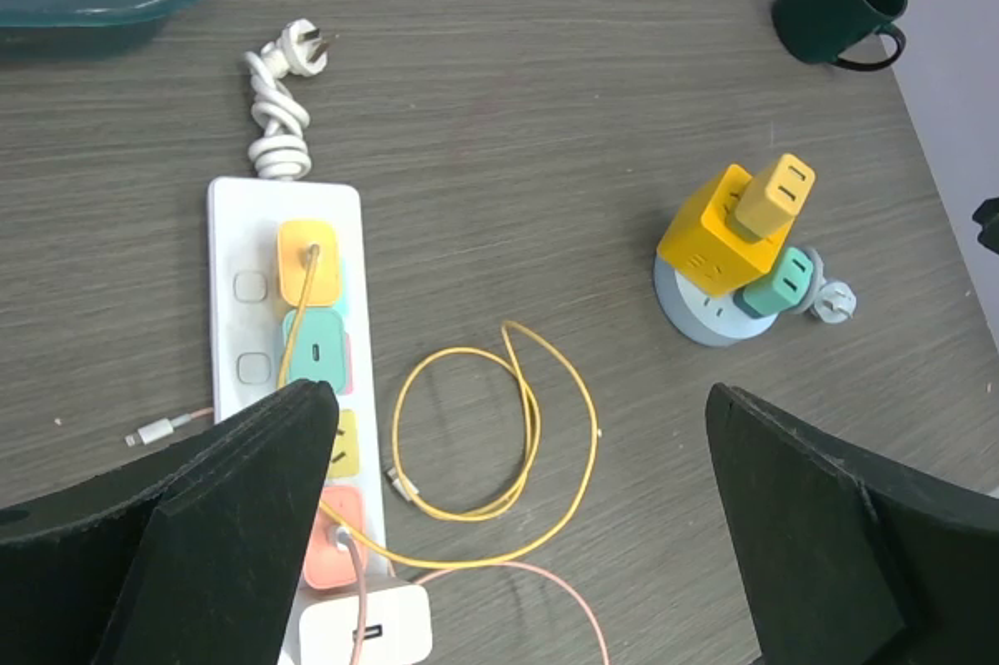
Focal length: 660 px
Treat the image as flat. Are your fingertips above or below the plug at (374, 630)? Above
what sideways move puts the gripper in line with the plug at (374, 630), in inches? Left: 2.5 in
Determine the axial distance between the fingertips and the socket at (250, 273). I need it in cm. 14.9 cm
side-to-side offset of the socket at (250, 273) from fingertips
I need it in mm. Left: 140 mm
